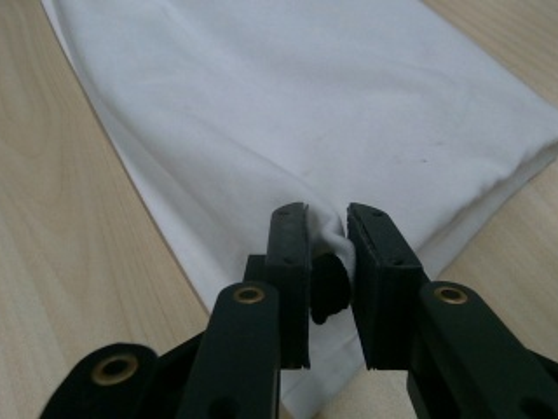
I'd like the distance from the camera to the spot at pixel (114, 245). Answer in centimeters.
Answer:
15.1 cm.
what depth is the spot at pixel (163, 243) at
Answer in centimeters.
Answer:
14.9 cm.
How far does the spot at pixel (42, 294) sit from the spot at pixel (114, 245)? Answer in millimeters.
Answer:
30 mm.
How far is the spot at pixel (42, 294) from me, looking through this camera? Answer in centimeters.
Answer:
14.2 cm.
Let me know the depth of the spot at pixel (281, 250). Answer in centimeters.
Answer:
7.9 cm.
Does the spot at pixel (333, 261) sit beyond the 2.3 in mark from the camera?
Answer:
Yes.
